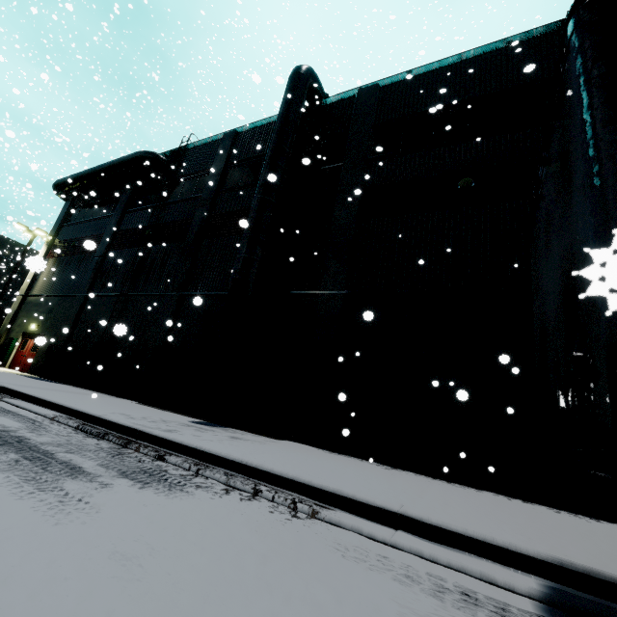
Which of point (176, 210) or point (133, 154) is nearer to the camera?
point (176, 210)

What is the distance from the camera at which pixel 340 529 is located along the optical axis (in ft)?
11.5

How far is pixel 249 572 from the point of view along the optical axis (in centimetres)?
229

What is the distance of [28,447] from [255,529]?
143 inches

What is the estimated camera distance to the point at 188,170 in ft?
60.1

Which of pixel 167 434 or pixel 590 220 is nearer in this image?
pixel 590 220

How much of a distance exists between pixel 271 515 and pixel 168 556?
59.8 inches

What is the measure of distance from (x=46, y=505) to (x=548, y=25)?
57.4 ft

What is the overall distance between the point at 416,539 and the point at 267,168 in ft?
39.2

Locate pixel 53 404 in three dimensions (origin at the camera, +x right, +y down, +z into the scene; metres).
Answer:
(-6.27, 2.36, 7.58)

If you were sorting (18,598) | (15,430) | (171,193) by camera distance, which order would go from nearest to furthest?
(18,598)
(15,430)
(171,193)

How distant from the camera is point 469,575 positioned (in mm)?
2938

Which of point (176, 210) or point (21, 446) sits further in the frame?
point (176, 210)

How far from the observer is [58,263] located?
70.5ft

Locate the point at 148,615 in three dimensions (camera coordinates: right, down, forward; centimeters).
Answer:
(-86, 166, 167)

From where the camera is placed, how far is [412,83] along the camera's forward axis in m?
12.8

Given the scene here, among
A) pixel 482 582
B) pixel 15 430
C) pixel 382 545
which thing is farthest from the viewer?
pixel 15 430

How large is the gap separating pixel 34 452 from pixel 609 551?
7.43m

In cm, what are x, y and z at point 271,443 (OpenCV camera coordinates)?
(-93, 340, 774)

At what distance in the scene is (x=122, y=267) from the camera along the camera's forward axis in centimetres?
1755

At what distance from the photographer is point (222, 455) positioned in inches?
197

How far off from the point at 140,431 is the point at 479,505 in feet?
20.4

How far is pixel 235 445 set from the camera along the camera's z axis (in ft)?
20.6
